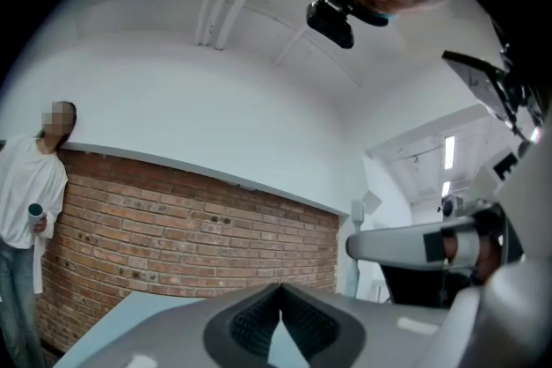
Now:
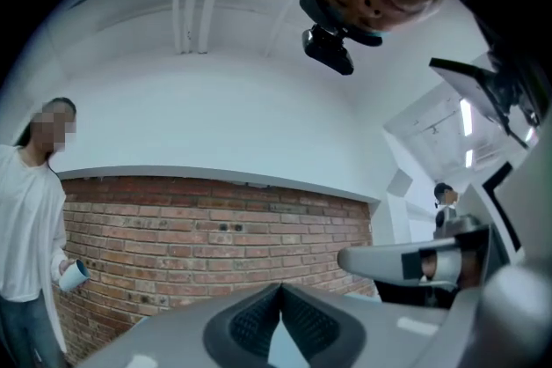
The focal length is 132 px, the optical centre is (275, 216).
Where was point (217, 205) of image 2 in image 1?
[211, 200]
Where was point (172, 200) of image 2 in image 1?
[173, 189]
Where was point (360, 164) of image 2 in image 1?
[337, 182]
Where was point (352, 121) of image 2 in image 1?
[339, 142]
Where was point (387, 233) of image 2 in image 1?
hidden
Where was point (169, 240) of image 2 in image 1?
[165, 224]
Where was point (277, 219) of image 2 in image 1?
[259, 218]
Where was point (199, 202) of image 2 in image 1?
[196, 194]
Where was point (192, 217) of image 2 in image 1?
[188, 207]
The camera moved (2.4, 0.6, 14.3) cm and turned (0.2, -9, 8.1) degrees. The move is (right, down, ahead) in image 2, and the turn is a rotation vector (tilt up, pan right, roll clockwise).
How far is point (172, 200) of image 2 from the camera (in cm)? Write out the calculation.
Match in image 1: (173, 189)
Lens distortion: too large to triangulate
Depth by eye ≈ 52.5 cm
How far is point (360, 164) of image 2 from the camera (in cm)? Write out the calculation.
Match in image 1: (337, 182)
Lens distortion: too large to triangulate
Depth by eye ≈ 87.9 cm
